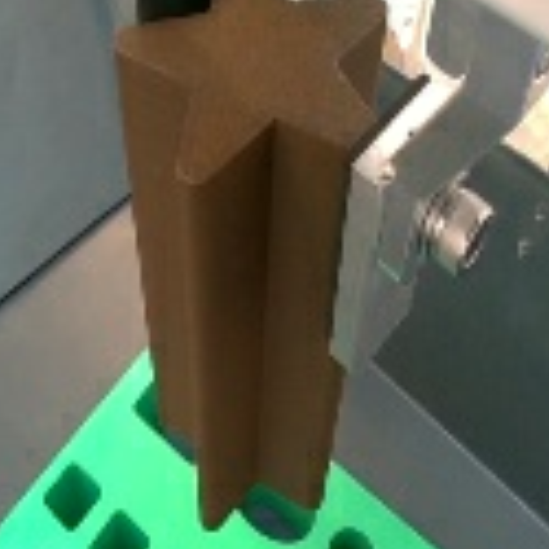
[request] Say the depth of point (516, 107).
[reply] Approximately 10.2 cm
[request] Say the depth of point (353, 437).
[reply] Approximately 47.9 cm
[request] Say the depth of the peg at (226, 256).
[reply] Approximately 13.0 cm
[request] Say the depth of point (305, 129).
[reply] Approximately 12.2 cm
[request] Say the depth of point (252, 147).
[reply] Approximately 12.2 cm
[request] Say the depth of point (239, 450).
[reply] Approximately 17.5 cm
